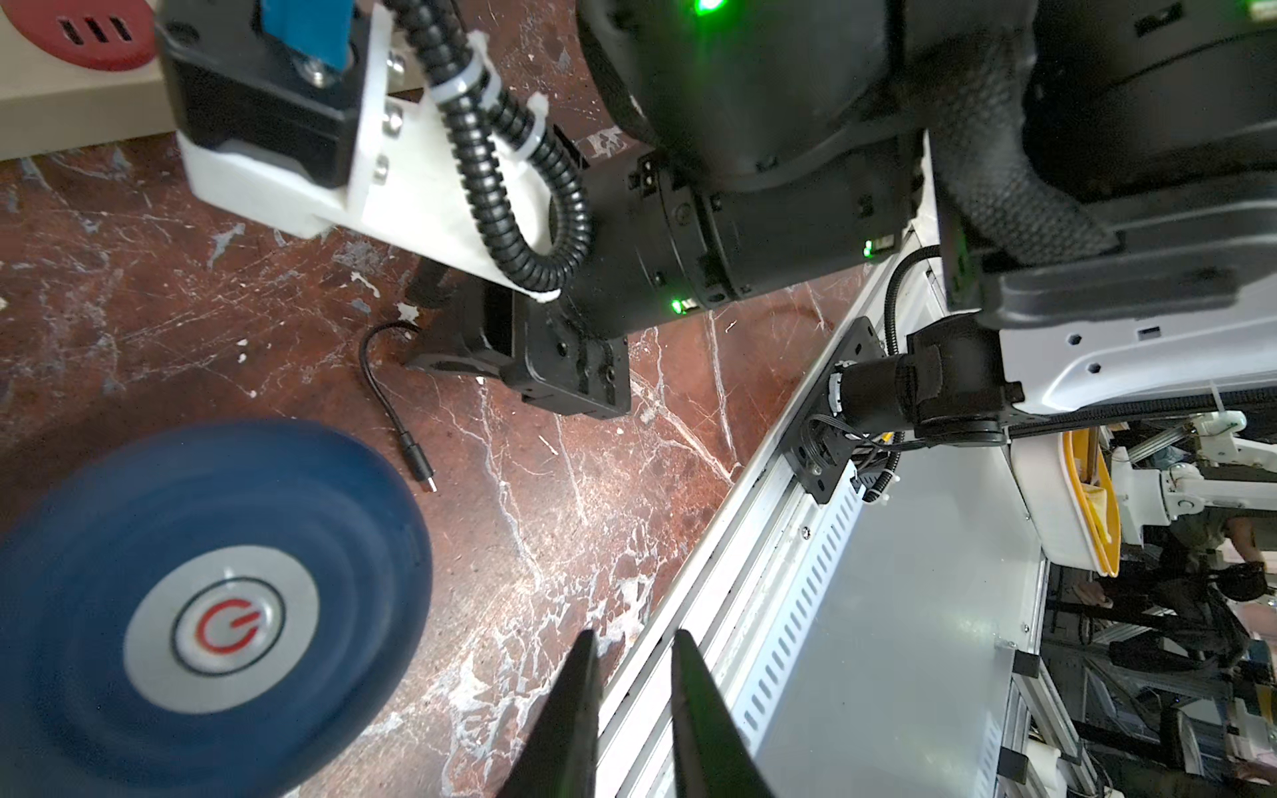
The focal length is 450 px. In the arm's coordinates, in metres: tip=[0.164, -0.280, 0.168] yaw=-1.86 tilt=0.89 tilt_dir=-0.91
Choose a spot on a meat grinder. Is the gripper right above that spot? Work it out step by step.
Meat grinder: at (207, 607)
Where the gripper would land: (449, 568)
Offset right in the image ≈ -0.074 m
Offset up in the image ≈ 0.010 m (measured parallel to the ground, though from here the point appears below the landing spot)
Image right, in the arm's axes = (cos(yaw), sin(yaw)) = (cos(-1.86), sin(-1.86)) = (-0.285, -0.958)
Image up, in the arm's axes = (-sin(yaw), cos(yaw)) = (0.958, -0.285)
Move = offset right · image right + offset up · image up = -0.074 · (-0.285, -0.958) + 0.010 · (0.958, -0.285) = (0.031, 0.068) m
New position = tip + move = (0.164, -0.280) + (0.031, 0.068) = (0.195, -0.212) m
Length of the move = √(0.031² + 0.068²) = 0.075 m
Lined up (within 0.02 m)? 0.075 ≥ 0.02, so no
